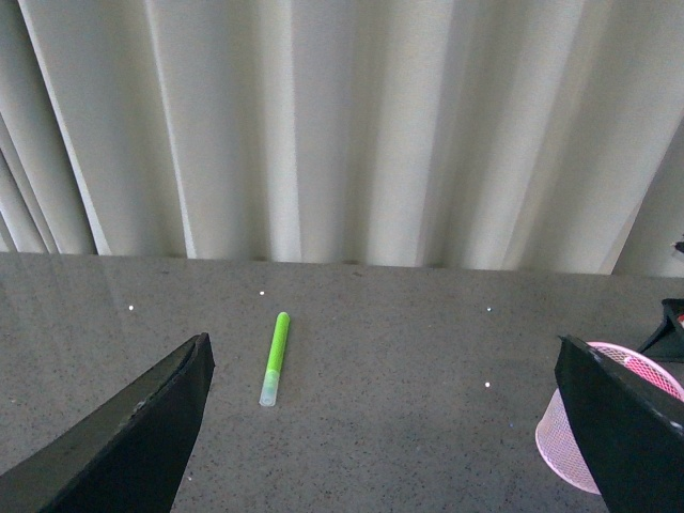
1. depth of the spot at pixel <674, 196>
(in m) A rough figure will do. Use a full sentence.
From the viewpoint of this photo, the spot at pixel <674, 196> is 0.62 meters away.
2. Guess how far the spot at pixel <315, 137> is from the lens. (in m) A rough figure will do. Use a full sentence.
The spot at pixel <315, 137> has a depth from the camera of 0.55 meters.
3. Tell me how much more distant the spot at pixel <42, 18> is than the spot at pixel <184, 462>. (in m) A rough figure will do. Use a full sentence.
Behind the spot at pixel <184, 462>, at a greater camera distance, sits the spot at pixel <42, 18>, by 0.37 meters.
4. Which is at less depth: the spot at pixel <203, 197> or the spot at pixel <423, 370>? Use a full sentence.
The spot at pixel <203, 197> and the spot at pixel <423, 370> differ in depth, and the closer of them is the spot at pixel <423, 370>.
5. Depth to the spot at pixel <142, 350>, please. (in m) A rough figure will do. Use a full sentence.
The spot at pixel <142, 350> is at a depth of 0.48 meters.
